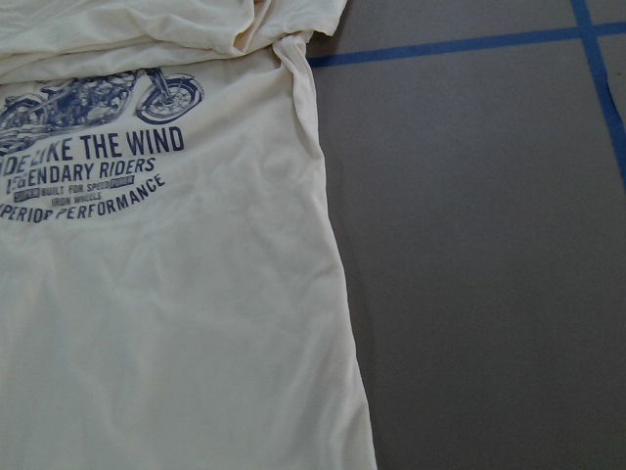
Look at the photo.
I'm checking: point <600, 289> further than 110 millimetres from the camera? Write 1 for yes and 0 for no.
1

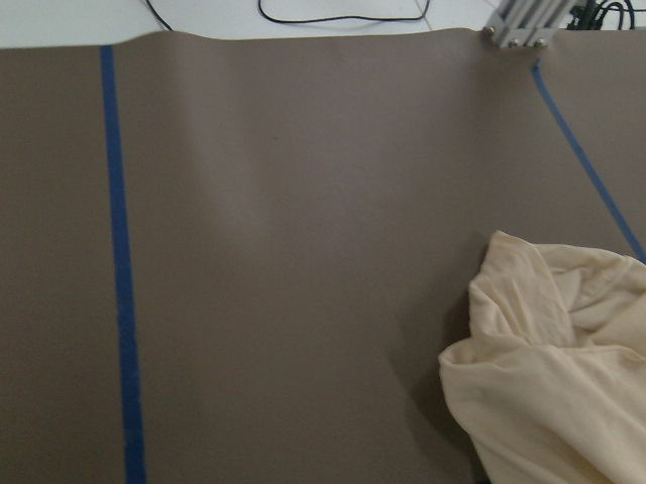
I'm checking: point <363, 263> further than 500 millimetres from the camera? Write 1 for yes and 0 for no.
0

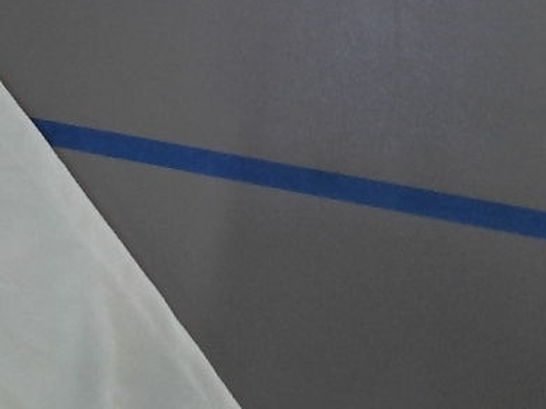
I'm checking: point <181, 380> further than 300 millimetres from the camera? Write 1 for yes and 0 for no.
0

